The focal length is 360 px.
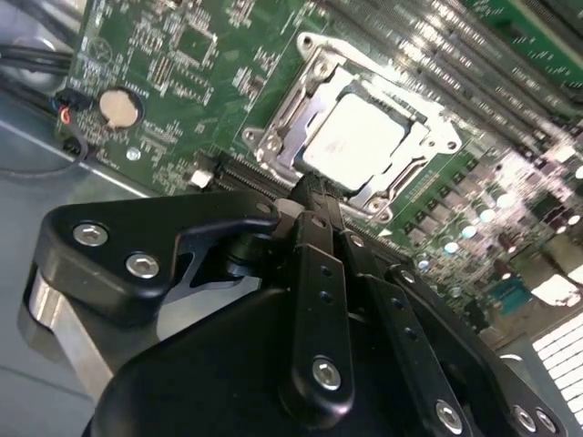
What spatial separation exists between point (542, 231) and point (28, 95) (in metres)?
0.318

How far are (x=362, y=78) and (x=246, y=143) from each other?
0.226ft

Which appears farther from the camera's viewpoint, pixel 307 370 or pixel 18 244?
pixel 18 244

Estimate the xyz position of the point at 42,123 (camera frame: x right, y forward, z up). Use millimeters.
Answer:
(-144, 208, 55)

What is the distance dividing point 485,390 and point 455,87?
5.67 inches

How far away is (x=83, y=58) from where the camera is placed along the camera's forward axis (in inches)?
7.09

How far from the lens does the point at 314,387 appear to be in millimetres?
59

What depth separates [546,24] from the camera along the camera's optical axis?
0.155 m

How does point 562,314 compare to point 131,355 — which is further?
point 562,314

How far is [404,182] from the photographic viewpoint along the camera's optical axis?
0.667 feet

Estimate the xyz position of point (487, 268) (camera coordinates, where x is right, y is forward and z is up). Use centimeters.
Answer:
(13.2, 23.9, -3.4)

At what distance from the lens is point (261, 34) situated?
0.170 metres

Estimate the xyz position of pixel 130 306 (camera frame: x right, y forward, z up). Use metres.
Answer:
(-0.029, 0.066, -0.016)

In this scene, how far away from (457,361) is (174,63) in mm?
175

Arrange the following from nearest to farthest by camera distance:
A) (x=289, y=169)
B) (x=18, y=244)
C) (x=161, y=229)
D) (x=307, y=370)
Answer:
1. (x=307, y=370)
2. (x=161, y=229)
3. (x=18, y=244)
4. (x=289, y=169)

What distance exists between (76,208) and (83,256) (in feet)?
0.046

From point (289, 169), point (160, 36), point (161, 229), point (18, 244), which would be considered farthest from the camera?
point (289, 169)

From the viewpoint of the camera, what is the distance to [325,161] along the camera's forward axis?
195mm

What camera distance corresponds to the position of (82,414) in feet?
0.381

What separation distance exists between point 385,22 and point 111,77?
13.8 cm

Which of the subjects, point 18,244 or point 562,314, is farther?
point 562,314

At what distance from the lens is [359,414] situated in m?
0.065

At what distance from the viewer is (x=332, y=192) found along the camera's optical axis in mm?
157
